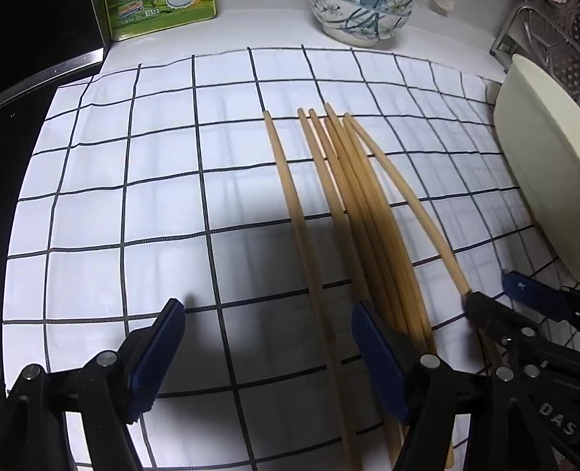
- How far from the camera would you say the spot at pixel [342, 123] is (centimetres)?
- 19.2 centimetres.
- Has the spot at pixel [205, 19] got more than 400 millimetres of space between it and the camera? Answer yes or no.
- No.
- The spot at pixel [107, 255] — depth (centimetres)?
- 12.6 centimetres.
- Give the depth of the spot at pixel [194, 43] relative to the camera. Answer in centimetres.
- 22.6 centimetres.
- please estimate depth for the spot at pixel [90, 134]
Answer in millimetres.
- 151 millimetres.
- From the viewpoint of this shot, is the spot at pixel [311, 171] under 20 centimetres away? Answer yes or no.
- Yes.
